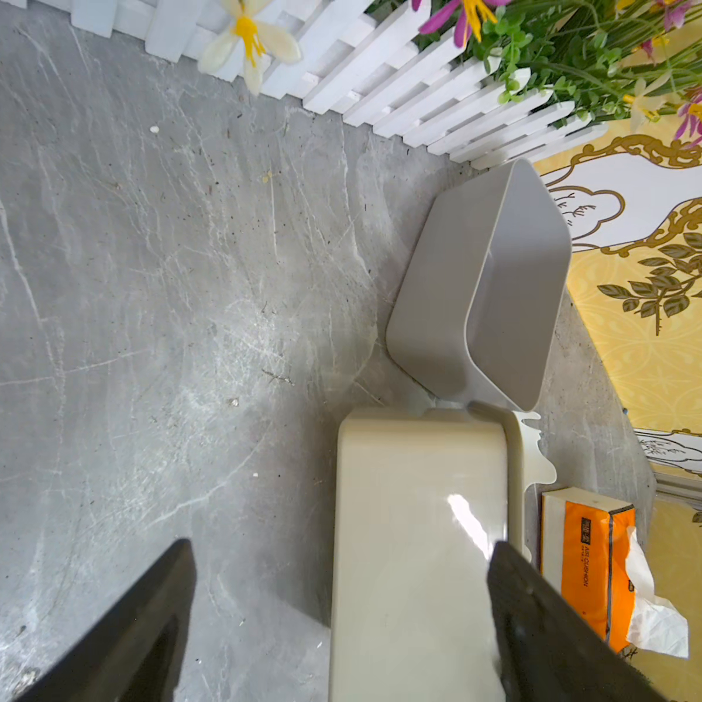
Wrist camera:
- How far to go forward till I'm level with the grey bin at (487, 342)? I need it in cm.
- 30.3 centimetres
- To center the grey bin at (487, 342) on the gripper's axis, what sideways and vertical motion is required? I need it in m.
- right by 0.159 metres, then down by 0.098 metres
